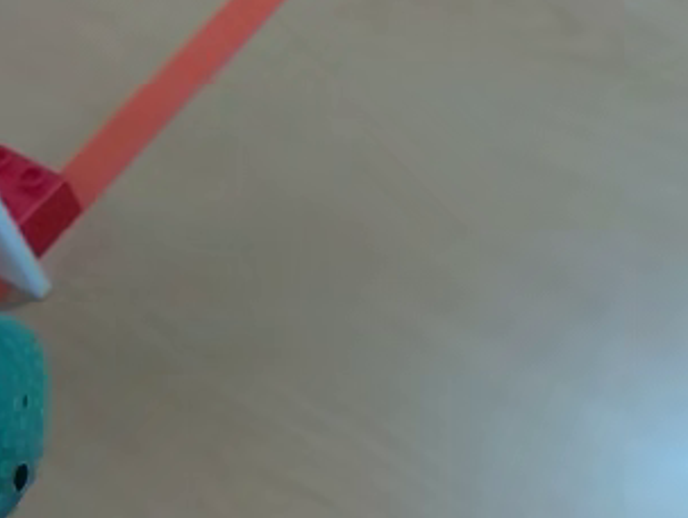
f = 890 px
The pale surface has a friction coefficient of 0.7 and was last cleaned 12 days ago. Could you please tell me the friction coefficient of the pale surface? The pale surface has a friction coefficient of 0.7.
Does the brick at column 28, row 198 sit beyond the 8 in mark from the camera? yes
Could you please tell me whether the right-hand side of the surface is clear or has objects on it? The right-hand side of the surface is clear.
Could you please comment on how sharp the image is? Somewhat soft and blurry.
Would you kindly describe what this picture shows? A mostly bare, pale greyish-beige surface is crossed by an orange-red strip at the upper left, with part of a red studded toy brick, a whitish edge and a rounded teal object with dark spots at the left side.
